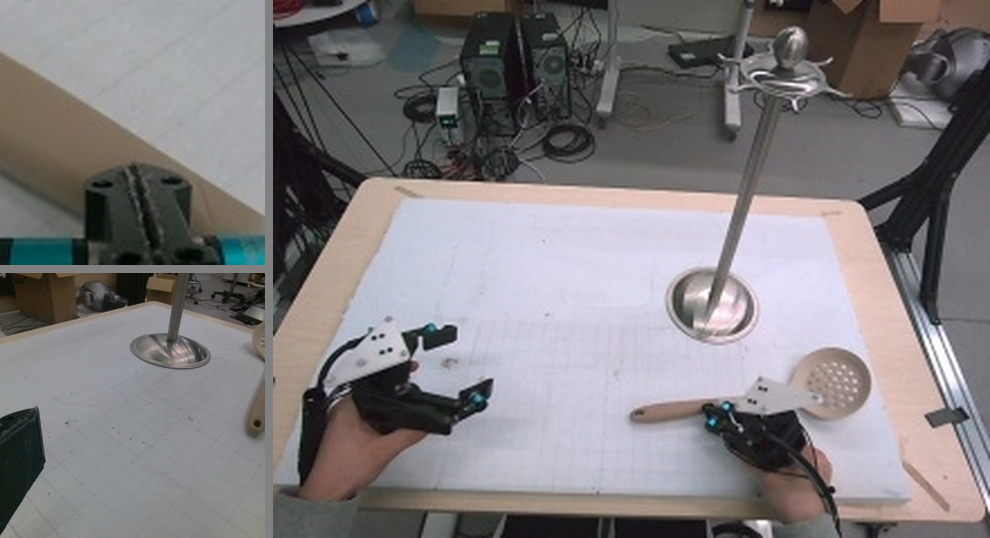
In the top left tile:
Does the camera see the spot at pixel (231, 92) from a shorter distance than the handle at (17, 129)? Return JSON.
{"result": false}

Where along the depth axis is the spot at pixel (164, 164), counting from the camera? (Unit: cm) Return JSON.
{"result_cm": 11}

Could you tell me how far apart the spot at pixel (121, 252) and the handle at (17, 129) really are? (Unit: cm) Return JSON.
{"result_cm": 5}

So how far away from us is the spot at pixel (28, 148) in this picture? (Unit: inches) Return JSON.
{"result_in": 4}

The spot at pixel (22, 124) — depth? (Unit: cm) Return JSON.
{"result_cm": 12}

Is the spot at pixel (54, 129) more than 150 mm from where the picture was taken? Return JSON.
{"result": false}

